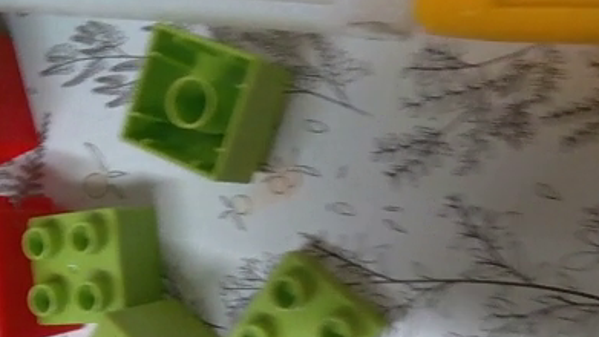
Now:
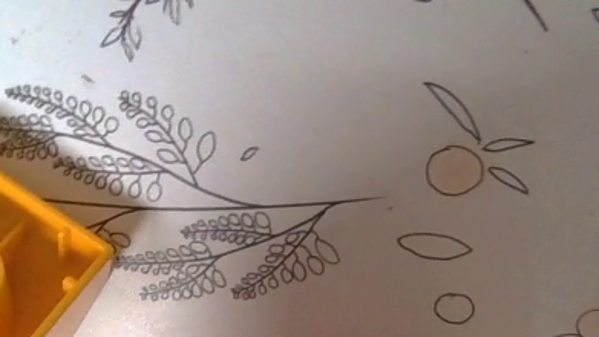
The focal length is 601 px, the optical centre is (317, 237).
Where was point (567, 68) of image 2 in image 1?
out of view
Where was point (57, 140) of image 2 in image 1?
out of view
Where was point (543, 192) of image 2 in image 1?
out of view
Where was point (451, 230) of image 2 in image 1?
out of view
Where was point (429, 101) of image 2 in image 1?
out of view
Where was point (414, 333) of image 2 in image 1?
out of view
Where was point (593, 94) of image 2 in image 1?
out of view
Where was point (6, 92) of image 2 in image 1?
out of view
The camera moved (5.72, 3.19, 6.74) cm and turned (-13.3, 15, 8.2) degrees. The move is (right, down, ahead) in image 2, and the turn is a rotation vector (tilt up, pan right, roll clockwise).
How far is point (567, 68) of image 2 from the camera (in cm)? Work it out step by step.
Same point in image 1: out of view, so can't triangulate
Depth by eye ≈ 8.5 cm
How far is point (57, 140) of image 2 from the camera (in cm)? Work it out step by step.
Same point in image 1: out of view, so can't triangulate
Depth by eye ≈ 9.5 cm
